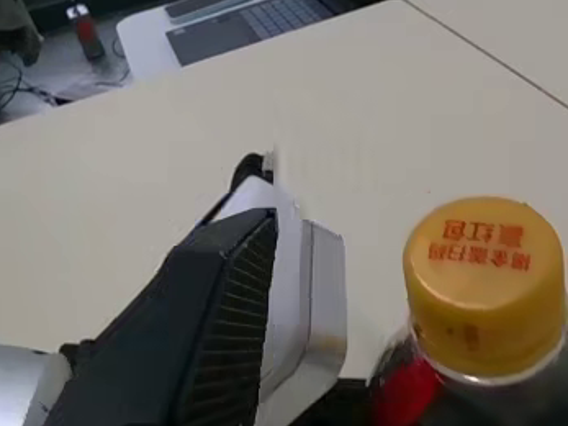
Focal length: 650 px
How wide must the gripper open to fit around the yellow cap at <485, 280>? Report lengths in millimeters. 26 mm
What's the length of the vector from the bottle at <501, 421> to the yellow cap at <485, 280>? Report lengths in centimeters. 3.4 cm
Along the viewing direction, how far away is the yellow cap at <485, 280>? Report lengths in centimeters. 10.4 cm
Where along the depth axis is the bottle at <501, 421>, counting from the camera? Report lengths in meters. 0.121 m
